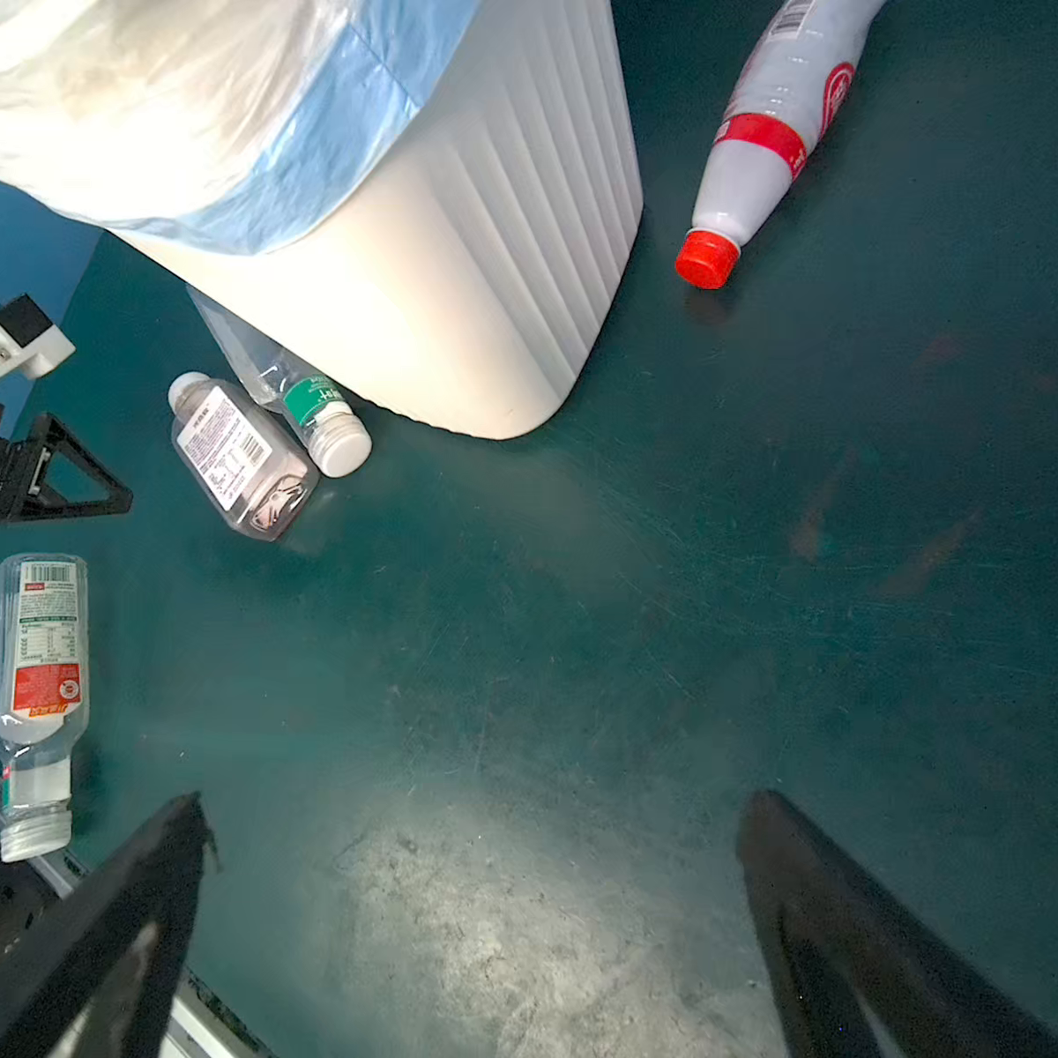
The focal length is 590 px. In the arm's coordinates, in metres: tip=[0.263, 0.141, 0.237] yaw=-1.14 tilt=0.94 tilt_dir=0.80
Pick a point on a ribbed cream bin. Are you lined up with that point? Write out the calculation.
Ribbed cream bin: pixel (443, 295)
Where the gripper would land if it went straight down: (664, 771)
Error right in the picture ~ -0.042 m
Error up in the picture ~ 0.167 m
Picture right, in the arm's axes = (cos(yaw), sin(yaw)) = (cos(-1.14), sin(-1.14)) = (0.418, -0.909)
Picture up, in the arm's axes = (-sin(yaw), cos(yaw)) = (0.909, 0.418)
Move = error right * picture right + error up * picture up = -0.042 * (0.418, -0.909) + 0.167 * (0.909, 0.418) = (0.134, 0.108) m
Target = tip + move = (0.263, 0.141) + (0.134, 0.108) = (0.397, 0.249) m
Distance to move = sqrt(0.134**2 + 0.108**2) = 0.172 m
Lined up (within 0.02 m)? 0.172 >= 0.02, so no
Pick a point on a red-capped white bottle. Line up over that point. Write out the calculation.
Red-capped white bottle: pixel (795, 78)
Where the gripper would land if it went straight down: (664, 771)
Error right in the picture ~ 0.114 m
Error up in the picture ~ 0.310 m
Picture right, in the arm's axes = (cos(yaw), sin(yaw)) = (cos(-1.14), sin(-1.14)) = (0.418, -0.909)
Picture up, in the arm's axes = (-sin(yaw), cos(yaw)) = (0.909, 0.418)
Move = error right * picture right + error up * picture up = 0.114 * (0.418, -0.909) + 0.310 * (0.909, 0.418) = (0.329, 0.026) m
Target = tip + move = (0.263, 0.141) + (0.329, 0.026) = (0.592, 0.167) m
Distance to move = sqrt(0.329**2 + 0.026**2) = 0.330 m
Lined up already (within 0.02 m)? 0.330 >= 0.02, so no
